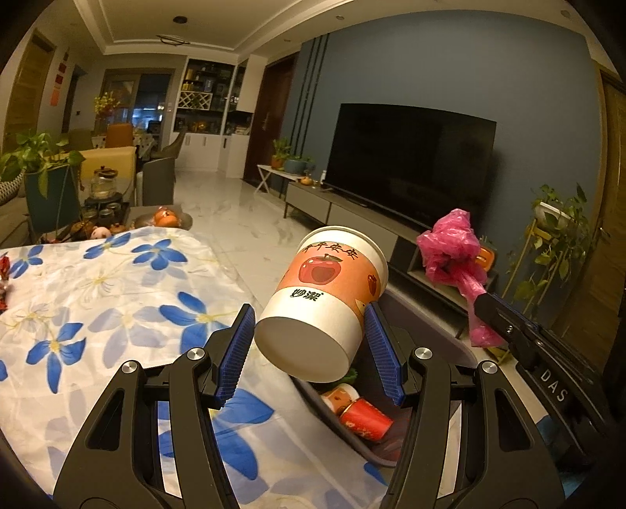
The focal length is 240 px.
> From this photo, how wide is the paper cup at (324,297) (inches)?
Maybe 1.9 inches.
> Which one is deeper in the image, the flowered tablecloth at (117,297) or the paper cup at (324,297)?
The flowered tablecloth is farther.
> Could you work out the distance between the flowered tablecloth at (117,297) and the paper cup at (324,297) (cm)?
Roughly 25.8 centimetres.
